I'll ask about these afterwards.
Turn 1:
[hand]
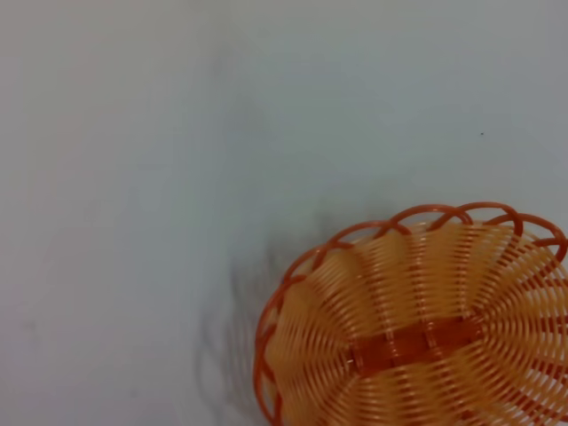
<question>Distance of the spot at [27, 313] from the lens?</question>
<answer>Somewhere near 27 centimetres.</answer>
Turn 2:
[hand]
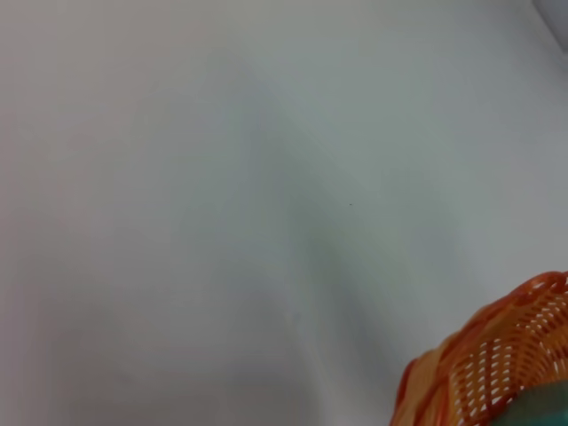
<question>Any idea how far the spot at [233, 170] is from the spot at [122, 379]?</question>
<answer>Close to 14 centimetres.</answer>
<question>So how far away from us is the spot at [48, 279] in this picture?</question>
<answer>28 centimetres.</answer>
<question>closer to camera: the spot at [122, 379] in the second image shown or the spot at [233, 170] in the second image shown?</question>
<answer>The spot at [122, 379] in the second image shown sits closer.</answer>
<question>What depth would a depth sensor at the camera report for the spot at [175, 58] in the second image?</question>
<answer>The spot at [175, 58] in the second image sits about 35 centimetres away.</answer>
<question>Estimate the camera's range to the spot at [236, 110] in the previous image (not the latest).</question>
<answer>Around 30 centimetres.</answer>
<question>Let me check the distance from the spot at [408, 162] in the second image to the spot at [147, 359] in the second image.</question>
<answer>Looks like 23 centimetres.</answer>
